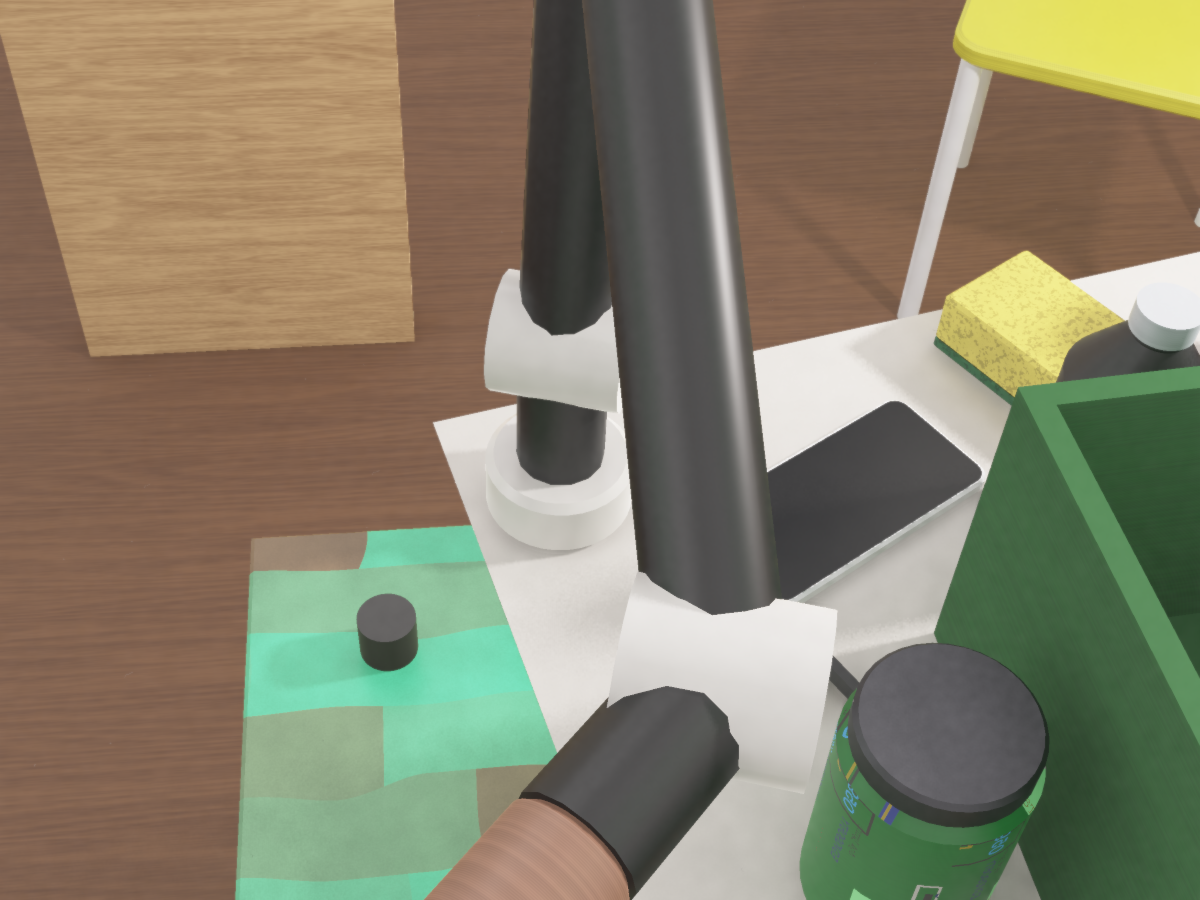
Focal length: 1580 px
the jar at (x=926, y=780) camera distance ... 0.561 metres.
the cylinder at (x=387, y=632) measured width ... 0.026 metres.
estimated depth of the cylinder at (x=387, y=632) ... 0.719 metres.
